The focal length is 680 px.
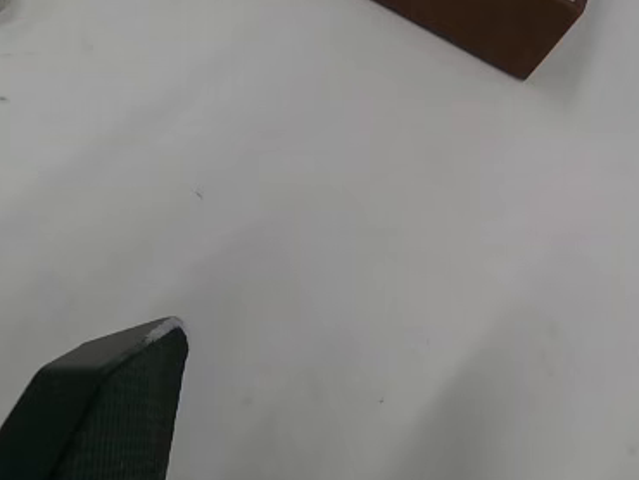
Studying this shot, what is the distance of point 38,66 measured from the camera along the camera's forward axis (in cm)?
15.6

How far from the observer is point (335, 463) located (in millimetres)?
136

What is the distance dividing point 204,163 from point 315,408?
59 millimetres

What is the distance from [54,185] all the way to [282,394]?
0.064 m

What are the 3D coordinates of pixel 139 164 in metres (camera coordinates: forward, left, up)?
(0.151, 0.039, 0.016)

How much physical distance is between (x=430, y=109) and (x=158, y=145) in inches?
2.81

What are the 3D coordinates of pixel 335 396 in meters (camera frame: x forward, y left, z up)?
(0.141, -0.003, -0.033)

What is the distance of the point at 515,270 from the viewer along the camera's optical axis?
0.541 feet

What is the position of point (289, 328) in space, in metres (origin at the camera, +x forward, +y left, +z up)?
(0.144, 0.006, -0.019)

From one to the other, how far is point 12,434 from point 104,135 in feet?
0.318

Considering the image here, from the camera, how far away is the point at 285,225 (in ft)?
0.502

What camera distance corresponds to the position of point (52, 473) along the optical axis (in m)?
0.061

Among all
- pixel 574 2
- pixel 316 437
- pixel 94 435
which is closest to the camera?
pixel 94 435

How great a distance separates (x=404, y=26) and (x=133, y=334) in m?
0.130

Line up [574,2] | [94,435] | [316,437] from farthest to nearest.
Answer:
[574,2], [316,437], [94,435]

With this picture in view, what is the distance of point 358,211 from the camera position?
160 mm

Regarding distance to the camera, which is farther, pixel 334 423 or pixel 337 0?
pixel 337 0

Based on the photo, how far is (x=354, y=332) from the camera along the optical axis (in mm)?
148

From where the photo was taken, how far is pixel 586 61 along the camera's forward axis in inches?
7.95

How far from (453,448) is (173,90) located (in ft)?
0.337

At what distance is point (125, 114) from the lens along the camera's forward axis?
15.5 cm

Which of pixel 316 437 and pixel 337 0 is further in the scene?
pixel 337 0

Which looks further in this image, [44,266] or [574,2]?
[574,2]
